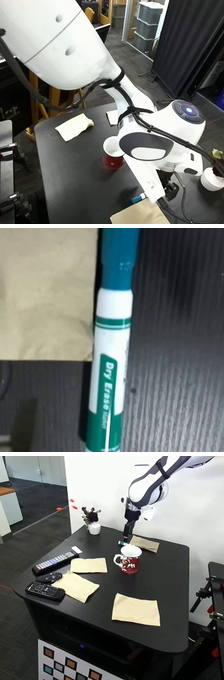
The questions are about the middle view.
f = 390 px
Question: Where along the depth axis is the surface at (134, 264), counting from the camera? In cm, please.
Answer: Roughly 20.1cm

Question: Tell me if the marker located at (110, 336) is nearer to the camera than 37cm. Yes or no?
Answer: Yes

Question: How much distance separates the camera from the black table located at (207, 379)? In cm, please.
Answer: Roughly 22.6cm

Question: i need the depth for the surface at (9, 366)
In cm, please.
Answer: Roughly 21.2cm

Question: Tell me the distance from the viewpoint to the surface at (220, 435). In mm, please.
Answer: Roughly 238mm

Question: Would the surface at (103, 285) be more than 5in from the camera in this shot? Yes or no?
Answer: Yes

